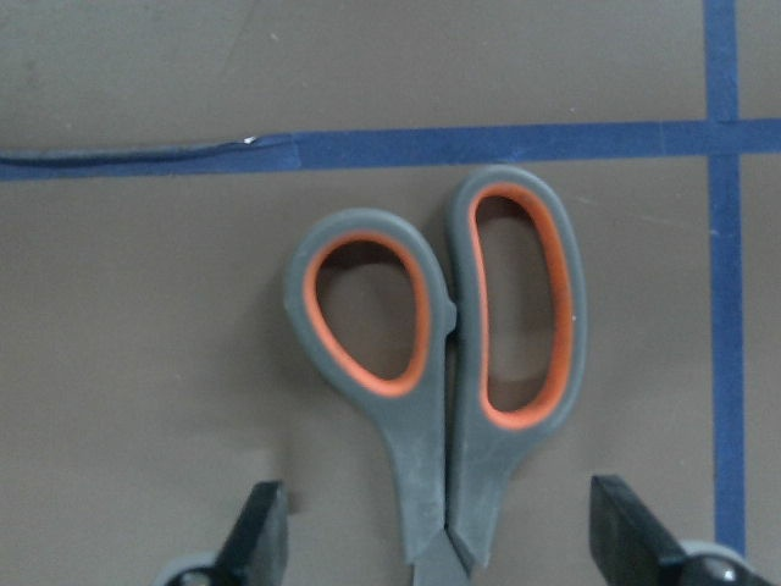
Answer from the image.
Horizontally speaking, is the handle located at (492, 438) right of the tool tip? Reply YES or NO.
YES
